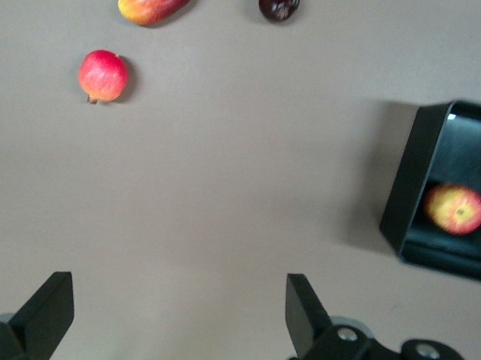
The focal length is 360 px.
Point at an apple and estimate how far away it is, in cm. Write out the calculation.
Position in the image: (457, 208)
Edge pixels: (441, 228), (468, 187)
Size in pixels = sqrt((468 - 441)**2 + (228 - 187)**2) = 49 px
Actual size ~ 7.2 cm
Distance = focal length * actual size / size in pixels = 360 * 7.2 / 49 = 52.9 cm
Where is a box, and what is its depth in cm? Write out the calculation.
Position in the image: (451, 147)
Edge pixels: (438, 104), (438, 269)
Size in pixels = 269 - 104 = 165 px
Actual size ~ 24.6 cm
Distance = focal length * actual size / size in pixels = 360 * 24.6 / 165 = 53.7 cm
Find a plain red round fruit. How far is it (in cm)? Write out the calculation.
Position in the image: (102, 73)
Edge pixels: (103, 50), (103, 101)
Size in pixels = 101 - 50 = 51 px
Actual size ~ 7.7 cm
Distance = focal length * actual size / size in pixels = 360 * 7.7 / 51 = 54.4 cm
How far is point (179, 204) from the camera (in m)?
0.645
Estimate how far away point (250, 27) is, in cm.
58.3
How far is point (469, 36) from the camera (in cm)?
55.2
